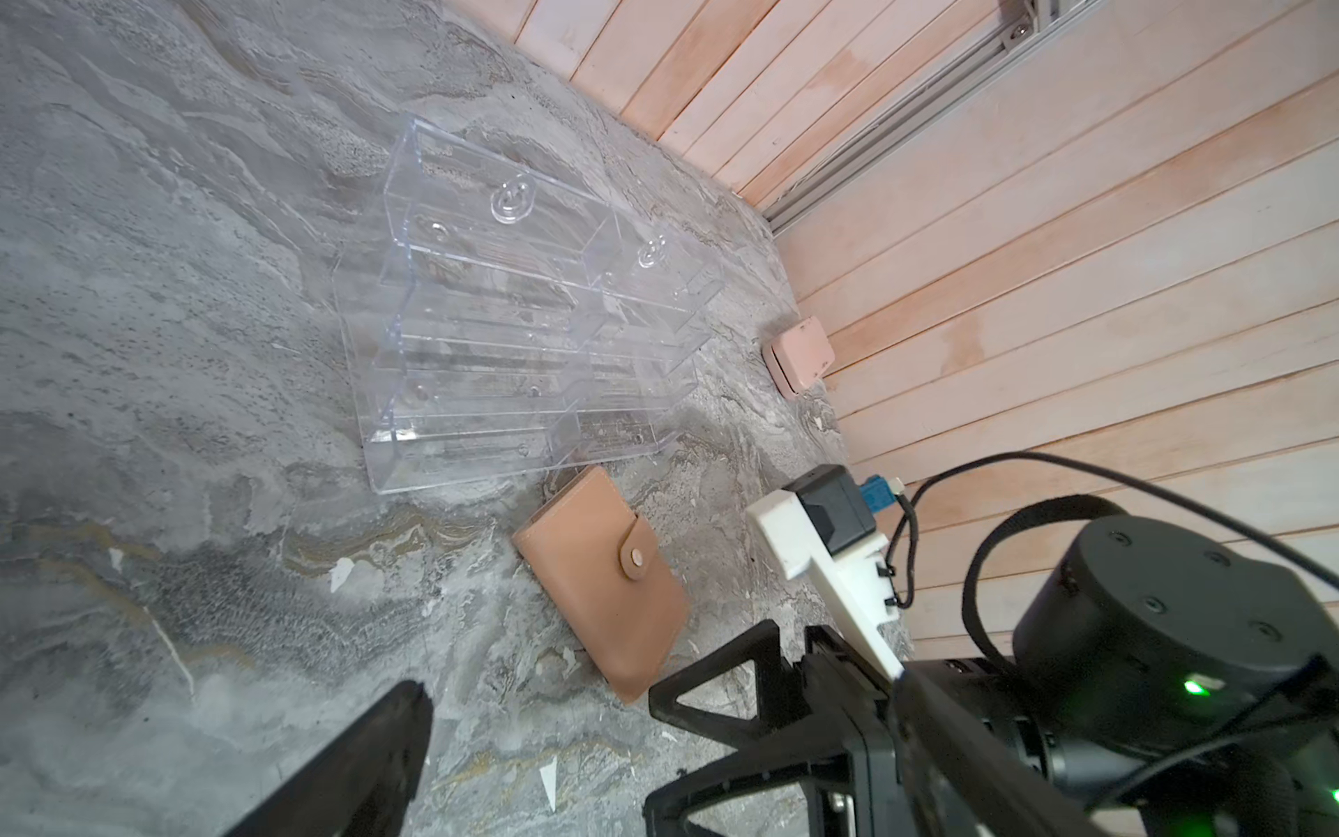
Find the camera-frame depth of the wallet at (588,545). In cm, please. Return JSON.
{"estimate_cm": 26.0}

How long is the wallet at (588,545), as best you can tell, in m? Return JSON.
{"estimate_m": 0.108}

